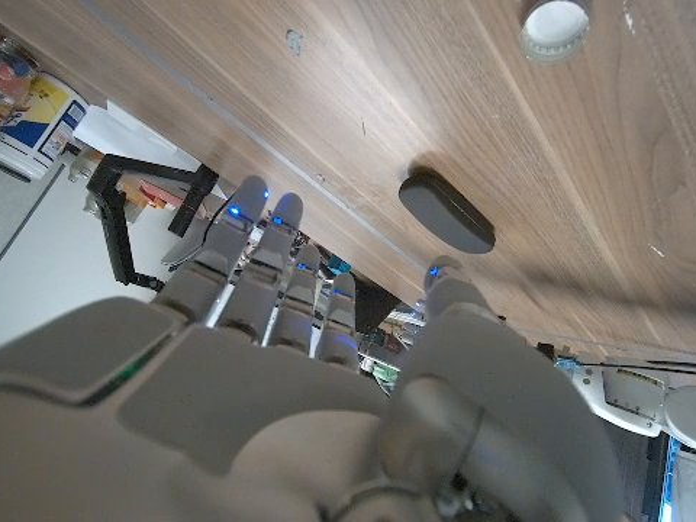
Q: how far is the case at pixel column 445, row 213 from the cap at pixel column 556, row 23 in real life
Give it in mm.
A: About 219 millimeters apart.
